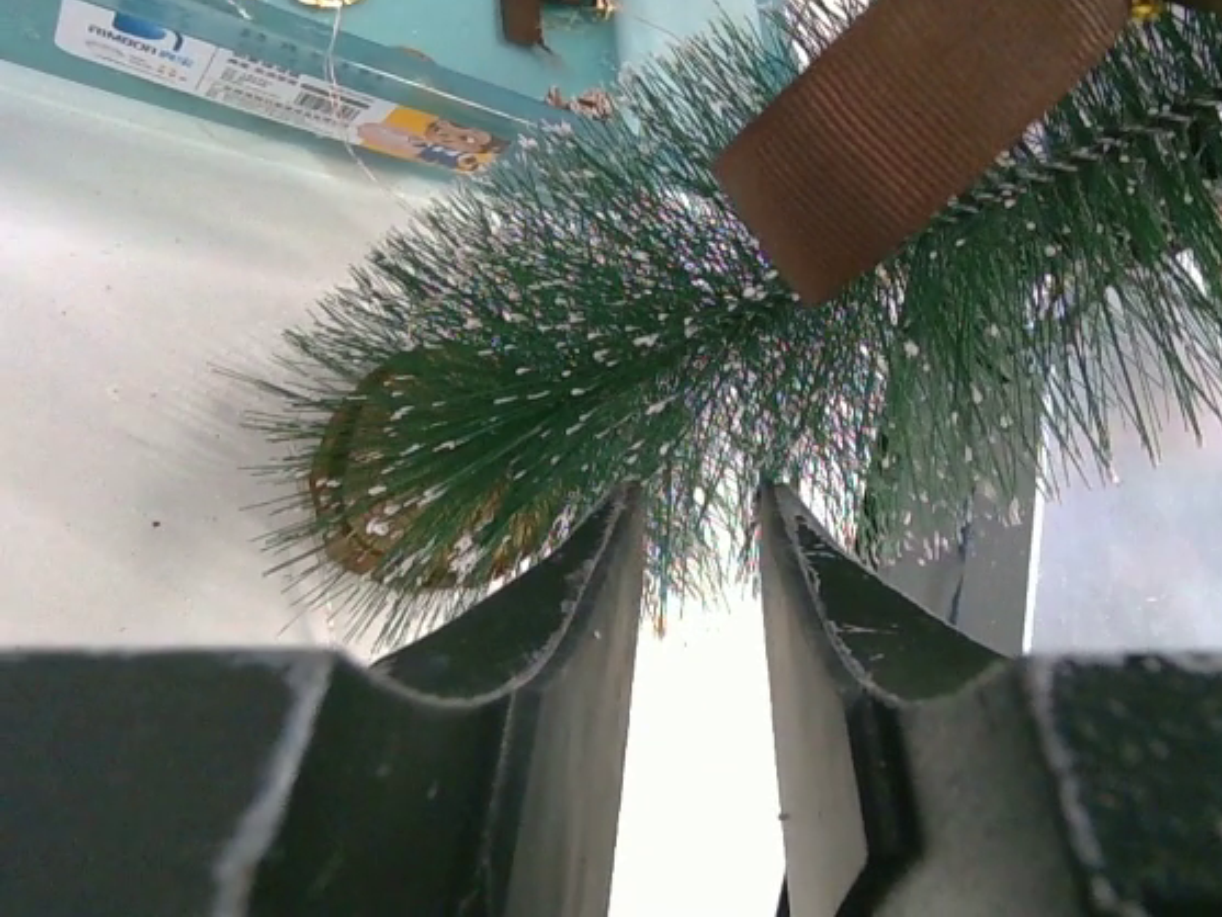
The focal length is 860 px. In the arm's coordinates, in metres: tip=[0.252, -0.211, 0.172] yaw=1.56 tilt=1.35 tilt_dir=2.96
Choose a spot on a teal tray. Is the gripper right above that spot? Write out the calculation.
Teal tray: pixel (95, 16)
Spot straight below the gripper: (388, 621)
Offset right in the image: about -0.114 m
Offset up in the image: about 0.135 m
Image right, in the arm's axes = (cos(yaw), sin(yaw)) = (cos(1.56), sin(1.56)) = (0.011, 1.000)
Image up, in the arm's axes = (-sin(yaw), cos(yaw)) = (-1.000, 0.011)
Move = offset right * image right + offset up * image up = -0.114 * (0.011, 1.000) + 0.135 * (-1.000, 0.011) = (-0.136, -0.113) m
Target = tip + move = (0.252, -0.211) + (-0.136, -0.113) = (0.116, -0.324) m
Distance to move = sqrt((-0.136)^2 + (-0.113)^2) = 0.177 m
Lined up (within 0.02 m)? 0.177 >= 0.02, so no
